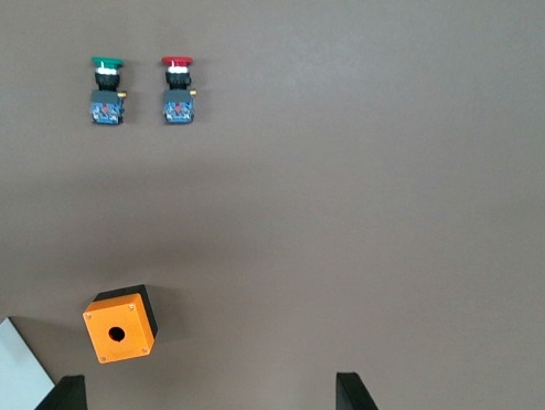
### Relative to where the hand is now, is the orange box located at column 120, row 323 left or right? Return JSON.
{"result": "left"}

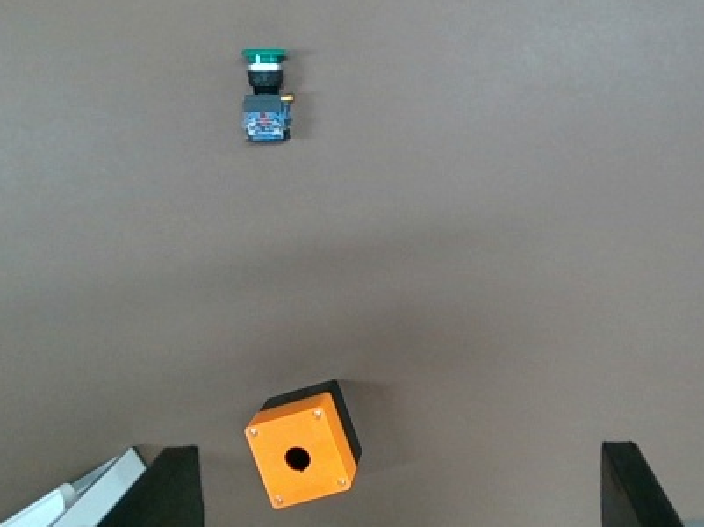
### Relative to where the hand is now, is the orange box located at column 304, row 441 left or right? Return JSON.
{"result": "left"}

